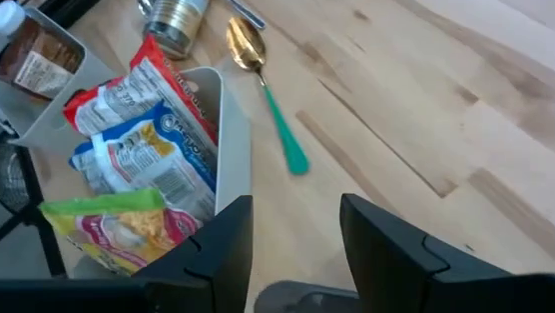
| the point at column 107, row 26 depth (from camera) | 50.2 centimetres. |
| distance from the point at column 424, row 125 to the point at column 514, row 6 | 14.4 centimetres. |
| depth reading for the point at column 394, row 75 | 32.3 centimetres. |
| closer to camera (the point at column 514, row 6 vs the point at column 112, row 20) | The point at column 514, row 6. |
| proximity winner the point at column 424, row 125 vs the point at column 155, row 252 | The point at column 155, row 252. |
